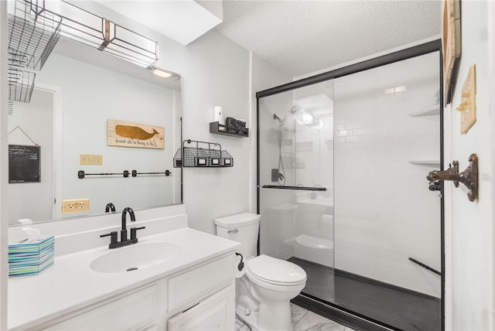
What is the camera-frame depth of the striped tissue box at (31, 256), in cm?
92.1
